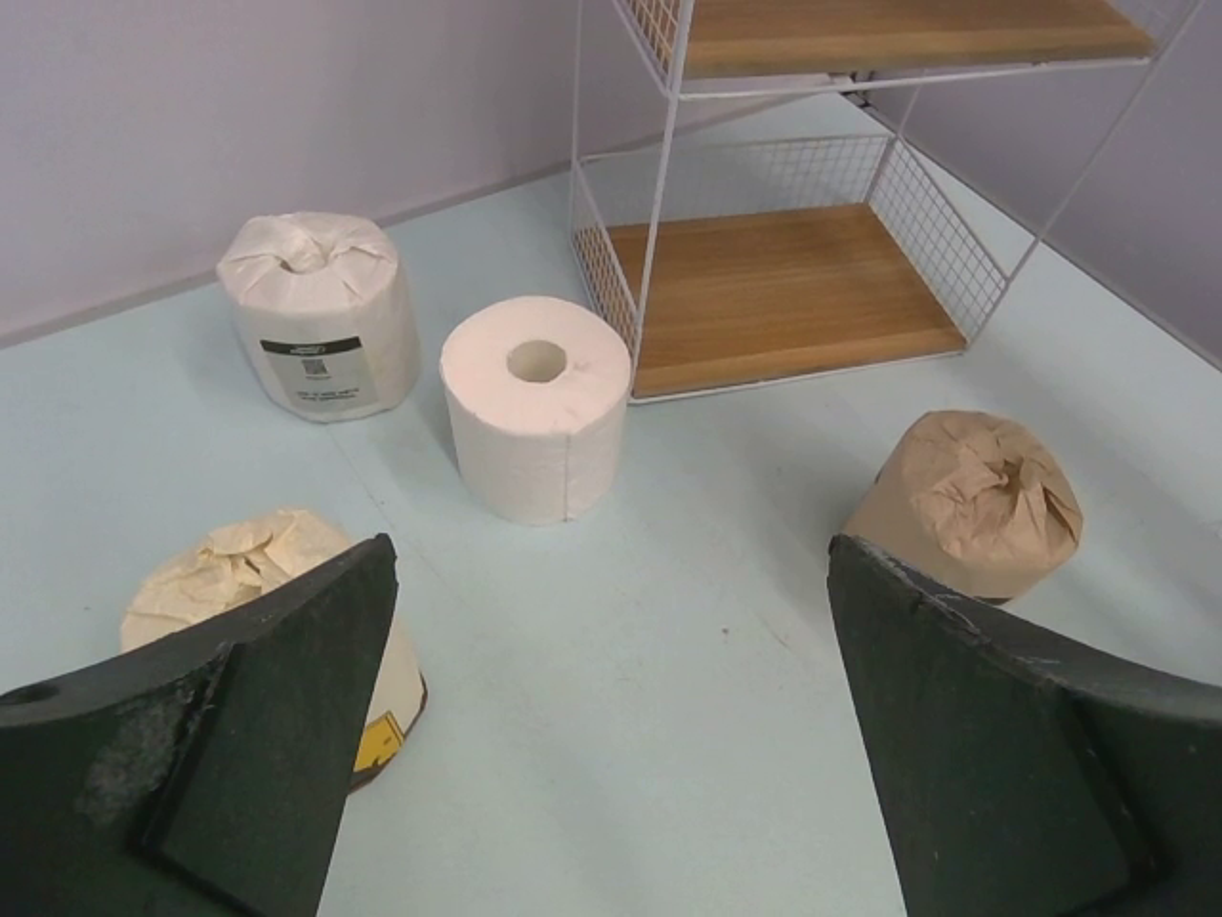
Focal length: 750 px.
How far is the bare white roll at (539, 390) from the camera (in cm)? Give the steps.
Real size ≈ 14.4 cm
Edges: (522, 299), (565, 520)
Size in pixels = √((565 - 522)² + (520 - 299)²) = 225 px
Depth = focal length · real size / size in pixels = 750 · 14.4 / 225 = 48.0 cm
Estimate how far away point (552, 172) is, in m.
0.734
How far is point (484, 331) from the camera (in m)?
0.452
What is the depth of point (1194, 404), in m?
0.620
